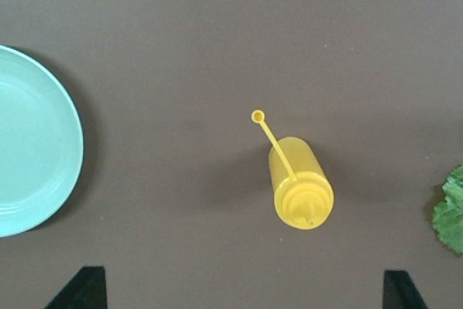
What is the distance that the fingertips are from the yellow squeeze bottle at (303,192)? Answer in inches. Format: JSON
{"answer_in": 7.9}
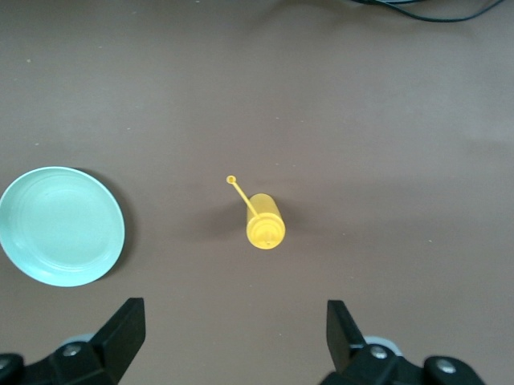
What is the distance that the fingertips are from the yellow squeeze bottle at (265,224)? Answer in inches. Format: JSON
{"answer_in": 8.5}
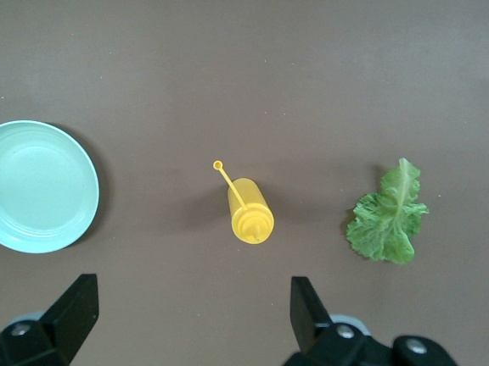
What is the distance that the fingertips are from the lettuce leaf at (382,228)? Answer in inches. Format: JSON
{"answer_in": 16.6}
